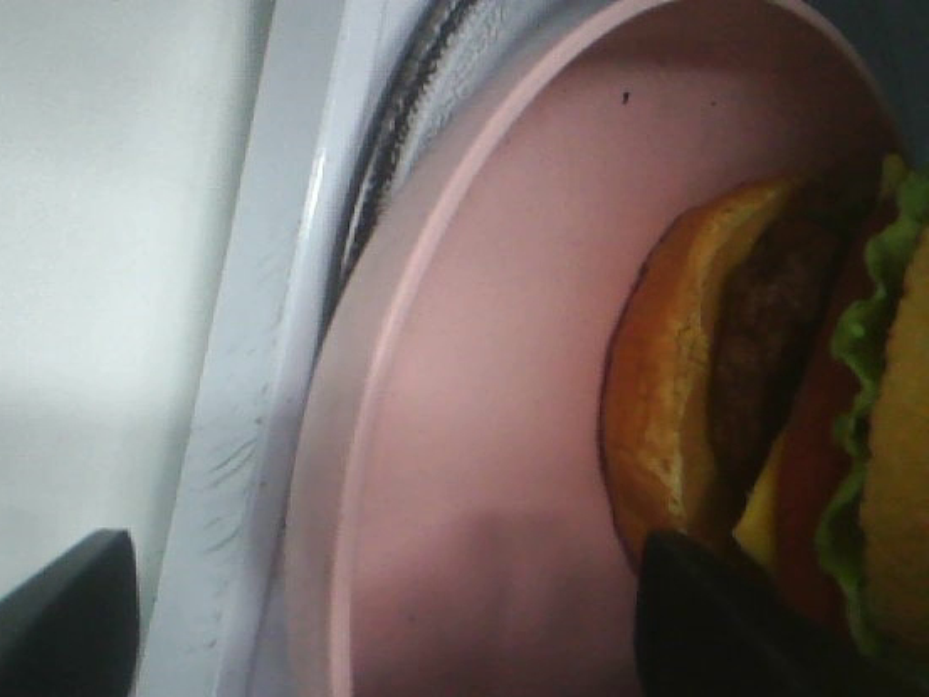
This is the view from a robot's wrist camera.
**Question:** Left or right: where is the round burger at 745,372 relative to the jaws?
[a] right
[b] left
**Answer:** a

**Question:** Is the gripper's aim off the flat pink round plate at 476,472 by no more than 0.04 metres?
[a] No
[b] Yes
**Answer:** b

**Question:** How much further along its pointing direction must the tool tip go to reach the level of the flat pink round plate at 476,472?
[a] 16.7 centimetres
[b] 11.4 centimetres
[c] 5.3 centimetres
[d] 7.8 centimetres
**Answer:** c

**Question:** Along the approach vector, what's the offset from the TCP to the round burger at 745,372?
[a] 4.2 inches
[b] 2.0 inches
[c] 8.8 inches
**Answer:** b

